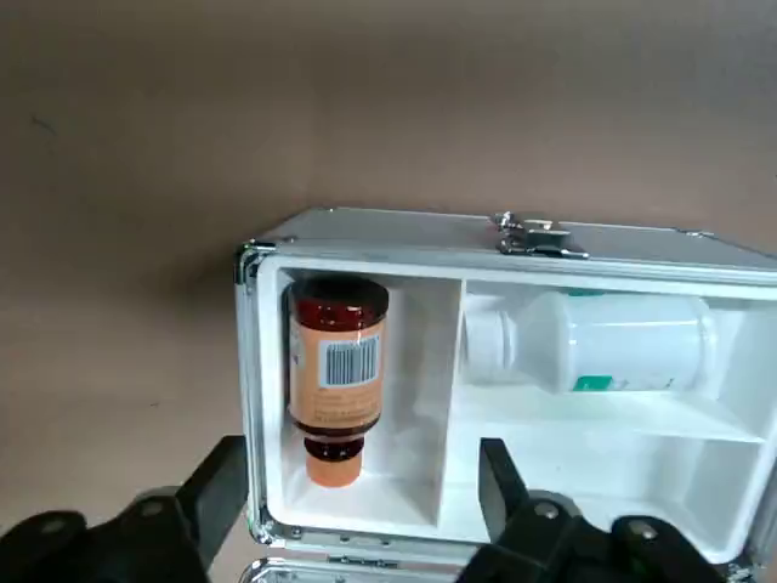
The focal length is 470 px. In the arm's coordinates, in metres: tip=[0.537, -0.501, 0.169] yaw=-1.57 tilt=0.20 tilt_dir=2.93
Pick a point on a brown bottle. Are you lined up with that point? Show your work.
Brown bottle: pixel (344, 364)
Going straight down, the gripper lands at: (379, 374)
Error right in the image: about -0.014 m
Error up in the image: about 0.008 m
Image right, in the arm's axes = (cos(yaw), sin(yaw)) = (cos(-1.57), sin(-1.57)) = (0.001, -1.000)
Image up, in the arm's axes = (-sin(yaw), cos(yaw)) = (1.000, 0.001)
Move = error right * image right + error up * image up = -0.014 * (0.001, -1.000) + 0.008 * (1.000, 0.001) = (0.008, 0.014) m
Goal = tip + move = (0.537, -0.501) + (0.008, 0.014) = (0.545, -0.487) m
Distance to move = sqrt(0.008^2 + 0.014^2) = 0.016 m
Lined up (within 0.02 m)? 0.016 < 0.02, so yes
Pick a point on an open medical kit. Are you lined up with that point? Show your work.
Open medical kit: pixel (400, 231)
Going straight down, the gripper lands at: (379, 374)
Error right in the image: about 0.008 m
Error up in the image: about 0.056 m
Image right, in the arm's axes = (cos(yaw), sin(yaw)) = (cos(-1.57), sin(-1.57)) = (0.001, -1.000)
Image up, in the arm's axes = (-sin(yaw), cos(yaw)) = (1.000, 0.001)
Move = error right * image right + error up * image up = 0.008 * (0.001, -1.000) + 0.056 * (1.000, 0.001) = (0.056, -0.008) m
Goal = tip + move = (0.537, -0.501) + (0.056, -0.008) = (0.593, -0.509) m
Distance to move = sqrt(0.056^2 + (-0.008)^2) = 0.057 m
Lined up (within 0.02 m)? 0.057 >= 0.02, so no
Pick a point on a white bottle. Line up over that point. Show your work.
White bottle: pixel (633, 346)
Going straight down, the gripper lands at: (379, 374)
Error right in the image: about 0.104 m
Error up in the image: about 0.018 m
Image right, in the arm's axes = (cos(yaw), sin(yaw)) = (cos(-1.57), sin(-1.57)) = (0.001, -1.000)
Image up, in the arm's axes = (-sin(yaw), cos(yaw)) = (1.000, 0.001)
Move = error right * image right + error up * image up = 0.104 * (0.001, -1.000) + 0.018 * (1.000, 0.001) = (0.018, -0.104) m
Goal = tip + move = (0.537, -0.501) + (0.018, -0.104) = (0.555, -0.605) m
Distance to move = sqrt(0.018^2 + (-0.104)^2) = 0.106 m
Already lined up (within 0.02 m)? 0.106 >= 0.02, so no
